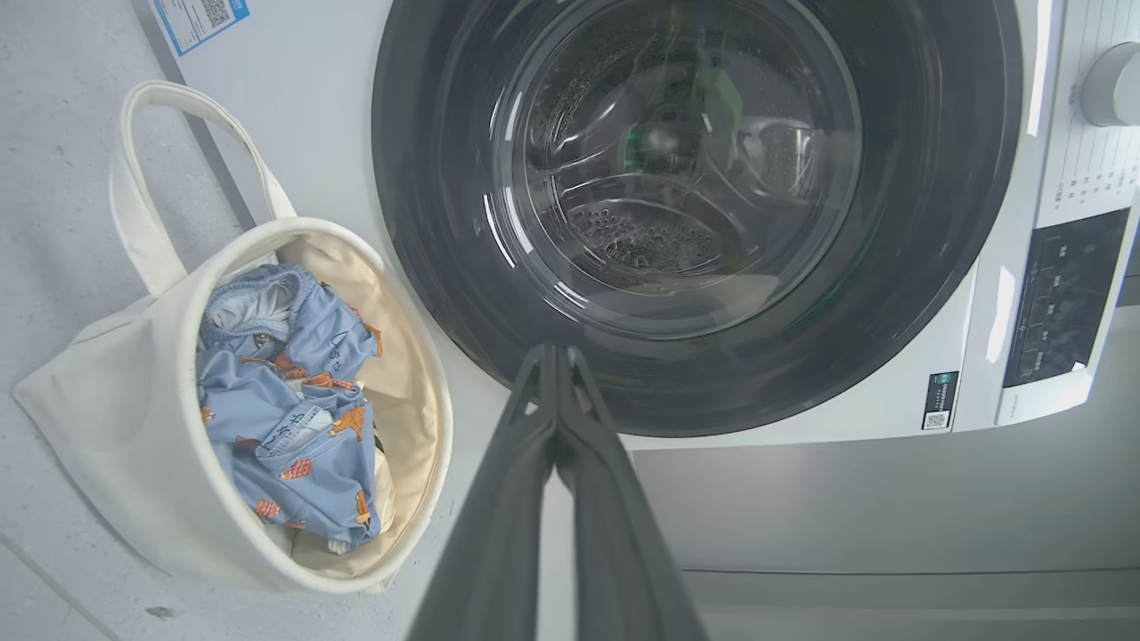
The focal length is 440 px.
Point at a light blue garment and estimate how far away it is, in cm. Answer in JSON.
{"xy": [287, 425], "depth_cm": 30.6}
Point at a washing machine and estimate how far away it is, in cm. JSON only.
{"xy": [777, 197], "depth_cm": 36.3}
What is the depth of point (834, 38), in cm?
29.9
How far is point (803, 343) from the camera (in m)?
0.37
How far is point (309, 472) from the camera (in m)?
0.31
